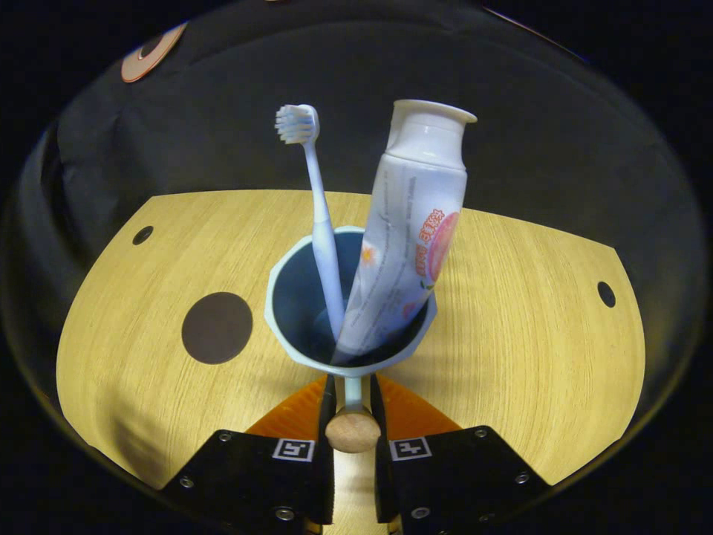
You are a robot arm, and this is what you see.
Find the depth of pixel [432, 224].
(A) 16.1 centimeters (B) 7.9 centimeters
(B) 7.9 centimeters
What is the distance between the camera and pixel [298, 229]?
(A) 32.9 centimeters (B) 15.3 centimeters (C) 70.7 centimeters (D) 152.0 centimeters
(A) 32.9 centimeters
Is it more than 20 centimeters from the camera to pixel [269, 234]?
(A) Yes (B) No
(A) Yes
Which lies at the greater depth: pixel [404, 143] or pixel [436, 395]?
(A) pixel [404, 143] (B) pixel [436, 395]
(B) pixel [436, 395]
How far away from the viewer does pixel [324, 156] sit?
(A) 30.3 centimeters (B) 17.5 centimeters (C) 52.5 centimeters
(A) 30.3 centimeters
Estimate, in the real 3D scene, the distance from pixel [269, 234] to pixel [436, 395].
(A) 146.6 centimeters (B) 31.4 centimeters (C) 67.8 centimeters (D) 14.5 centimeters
(B) 31.4 centimeters
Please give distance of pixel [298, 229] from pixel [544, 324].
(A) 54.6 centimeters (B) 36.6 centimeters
(B) 36.6 centimeters
